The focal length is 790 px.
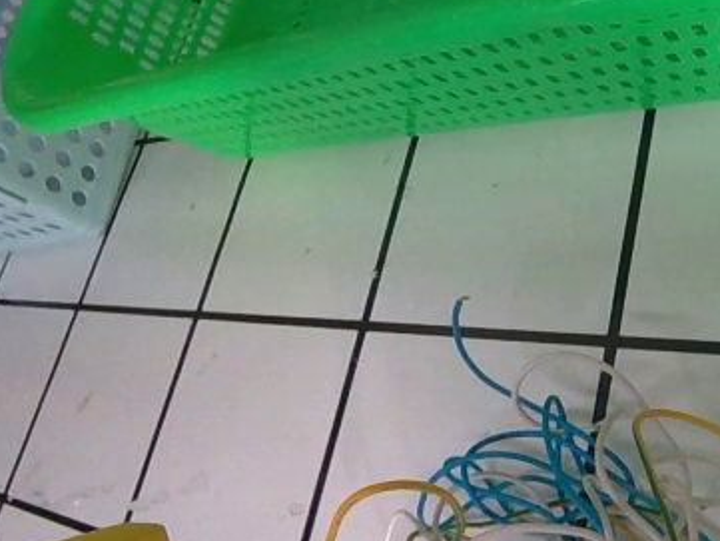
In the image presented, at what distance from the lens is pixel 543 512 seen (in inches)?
8.70

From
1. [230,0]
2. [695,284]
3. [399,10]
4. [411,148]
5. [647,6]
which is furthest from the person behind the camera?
[230,0]

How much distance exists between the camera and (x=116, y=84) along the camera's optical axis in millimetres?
279

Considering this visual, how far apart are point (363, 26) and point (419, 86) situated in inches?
2.03

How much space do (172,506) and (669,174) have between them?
229 mm

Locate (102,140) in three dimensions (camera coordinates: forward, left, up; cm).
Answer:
(44.0, 13.8, 7.0)

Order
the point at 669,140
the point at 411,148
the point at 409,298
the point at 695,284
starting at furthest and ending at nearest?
1. the point at 411,148
2. the point at 409,298
3. the point at 669,140
4. the point at 695,284

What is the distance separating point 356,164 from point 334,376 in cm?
9.4

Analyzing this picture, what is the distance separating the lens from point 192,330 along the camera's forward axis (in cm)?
36.4

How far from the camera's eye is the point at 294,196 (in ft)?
1.17

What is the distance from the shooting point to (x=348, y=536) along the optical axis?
0.874 ft

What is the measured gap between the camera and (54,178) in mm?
418

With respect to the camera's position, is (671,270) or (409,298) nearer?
(671,270)

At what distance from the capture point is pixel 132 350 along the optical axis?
385 mm

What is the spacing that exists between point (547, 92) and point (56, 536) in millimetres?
288

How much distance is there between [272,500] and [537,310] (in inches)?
4.77

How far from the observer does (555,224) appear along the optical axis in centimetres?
26.3

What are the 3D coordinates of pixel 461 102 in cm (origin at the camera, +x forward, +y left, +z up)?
(26.1, -3.4, 5.6)

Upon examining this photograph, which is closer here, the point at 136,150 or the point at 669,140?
the point at 669,140

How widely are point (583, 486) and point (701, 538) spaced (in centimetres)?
3.3

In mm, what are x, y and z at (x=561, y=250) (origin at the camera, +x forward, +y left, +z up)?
(257, -67, 7)

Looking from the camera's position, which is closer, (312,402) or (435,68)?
(435,68)

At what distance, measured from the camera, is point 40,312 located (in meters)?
0.45
